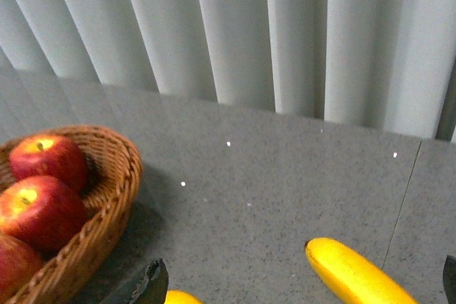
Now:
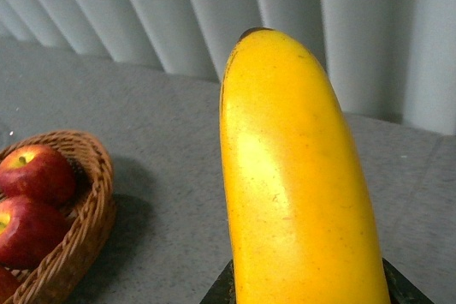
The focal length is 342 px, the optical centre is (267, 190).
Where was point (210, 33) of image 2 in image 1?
[216, 54]
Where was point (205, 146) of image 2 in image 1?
[214, 149]
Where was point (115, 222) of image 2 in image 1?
[130, 212]
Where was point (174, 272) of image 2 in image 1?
[204, 249]
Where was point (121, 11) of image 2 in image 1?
[122, 34]
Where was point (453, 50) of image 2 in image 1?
[432, 66]
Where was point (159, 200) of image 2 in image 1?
[175, 192]
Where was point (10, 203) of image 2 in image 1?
[35, 180]
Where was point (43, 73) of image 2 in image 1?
[19, 91]
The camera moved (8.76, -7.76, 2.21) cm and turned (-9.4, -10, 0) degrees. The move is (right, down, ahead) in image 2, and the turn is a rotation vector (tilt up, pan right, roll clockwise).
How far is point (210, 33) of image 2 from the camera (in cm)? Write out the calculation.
In image 1: (216, 54)
Lens distortion: small
Corrected for the turn = (216, 54) rotated by (9.4, 10, 0) degrees = (274, -14)
Shift in x = 274 - 210 = 64 px
Pixels from centre = 274 - 267 = 7 px
Depth = (focal length * move right - pixels from centre * move ahead) / shift = (342 * 8.76 - 7 * 2.21) / 64 = (2995.92 - 15.47) / 64 = 2980.45 / 64 = 46.6 cm
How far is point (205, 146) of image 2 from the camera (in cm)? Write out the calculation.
In image 1: (214, 149)
Lens distortion: small
Corrected for the turn = (214, 149) rotated by (9.4, 10, 0) degrees = (273, 91)
Shift in x = 273 - 205 = 68 px
Pixels from centre = 273 - 267 = 6 px
Depth = (focal length * move right - pixels from centre * move ahead) / shift = (342 * 8.76 - 6 * 2.21) / 68 = (2995.92 - 13.26) / 68 = 2982.66 / 68 = 43.9 cm
